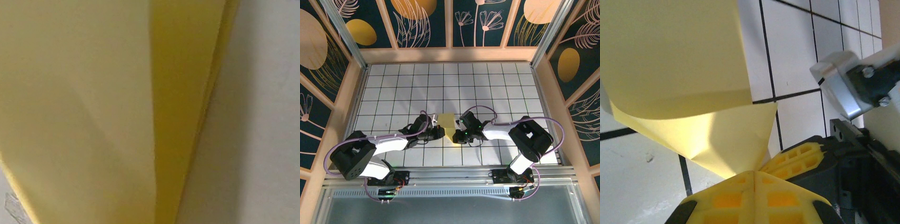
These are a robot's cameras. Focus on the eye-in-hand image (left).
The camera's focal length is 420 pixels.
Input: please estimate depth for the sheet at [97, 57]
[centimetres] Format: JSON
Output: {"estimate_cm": 7.0}
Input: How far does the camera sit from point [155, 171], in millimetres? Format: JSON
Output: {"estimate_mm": 72}
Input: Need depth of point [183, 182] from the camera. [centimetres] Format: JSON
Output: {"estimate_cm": 7.3}
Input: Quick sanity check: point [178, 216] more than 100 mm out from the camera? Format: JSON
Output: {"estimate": false}
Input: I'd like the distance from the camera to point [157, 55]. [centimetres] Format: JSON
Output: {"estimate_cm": 6.6}
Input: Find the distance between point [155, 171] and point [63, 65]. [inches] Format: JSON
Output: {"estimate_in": 1.0}
